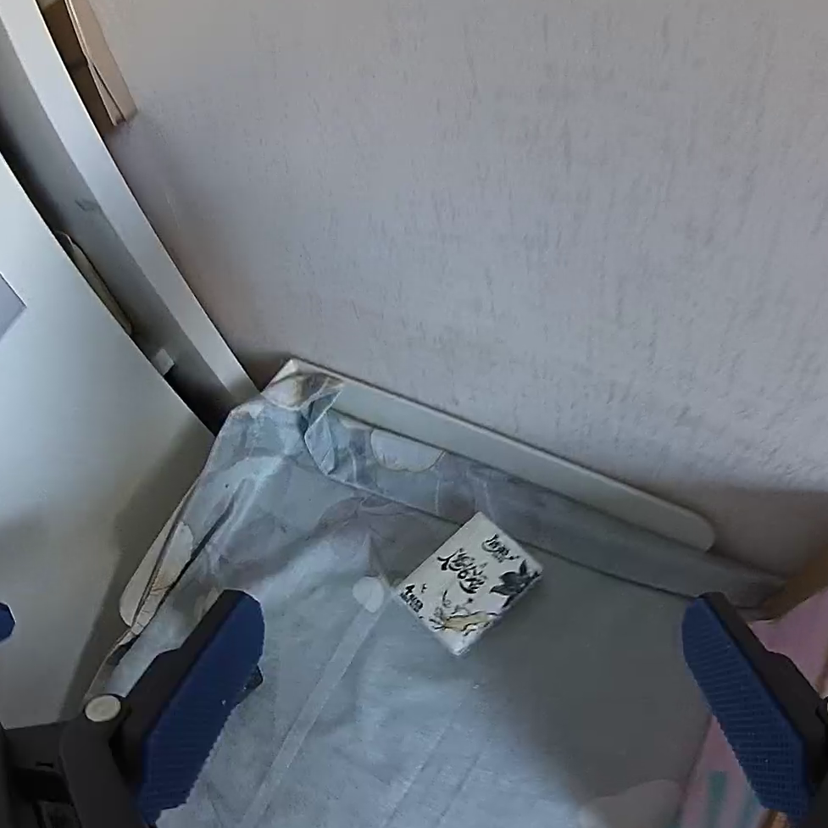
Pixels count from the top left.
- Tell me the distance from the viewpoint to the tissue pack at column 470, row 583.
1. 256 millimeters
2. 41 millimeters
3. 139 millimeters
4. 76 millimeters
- 1. 256 millimeters
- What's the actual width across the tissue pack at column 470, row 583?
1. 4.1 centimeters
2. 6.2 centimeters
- 2. 6.2 centimeters
